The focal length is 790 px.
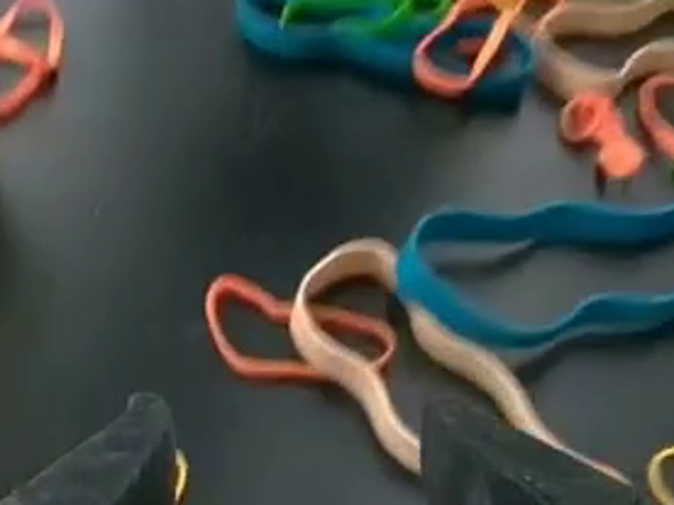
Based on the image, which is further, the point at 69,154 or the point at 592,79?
the point at 592,79

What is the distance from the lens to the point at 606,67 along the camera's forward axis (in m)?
0.405

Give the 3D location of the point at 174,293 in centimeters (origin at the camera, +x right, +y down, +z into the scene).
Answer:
(-6.4, 1.6, 30.6)

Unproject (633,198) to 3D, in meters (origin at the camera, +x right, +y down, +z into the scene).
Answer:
(0.121, -0.022, 0.347)

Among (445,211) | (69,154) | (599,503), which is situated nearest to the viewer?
(599,503)

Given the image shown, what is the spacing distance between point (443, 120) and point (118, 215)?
0.154 metres

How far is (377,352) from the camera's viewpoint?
29.2cm

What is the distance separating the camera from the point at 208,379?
28.1 centimetres

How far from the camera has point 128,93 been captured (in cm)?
38.6

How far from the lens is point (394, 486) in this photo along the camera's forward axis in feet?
0.847

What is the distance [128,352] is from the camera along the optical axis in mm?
288

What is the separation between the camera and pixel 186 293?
1.005 feet

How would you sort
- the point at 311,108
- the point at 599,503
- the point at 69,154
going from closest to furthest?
the point at 599,503, the point at 69,154, the point at 311,108

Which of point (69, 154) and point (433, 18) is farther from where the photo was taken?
point (433, 18)

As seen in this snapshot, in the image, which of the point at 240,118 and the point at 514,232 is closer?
the point at 514,232

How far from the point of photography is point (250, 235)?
0.328m

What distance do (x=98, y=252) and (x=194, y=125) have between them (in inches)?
3.37

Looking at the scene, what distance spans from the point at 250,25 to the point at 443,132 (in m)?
0.115

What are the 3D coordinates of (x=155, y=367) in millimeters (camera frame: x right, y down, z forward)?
(-67, 42, 284)

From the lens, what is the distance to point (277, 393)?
0.279m

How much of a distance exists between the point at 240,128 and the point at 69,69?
10.4cm

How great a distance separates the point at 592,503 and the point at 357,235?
257 millimetres

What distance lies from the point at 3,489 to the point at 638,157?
0.932 feet
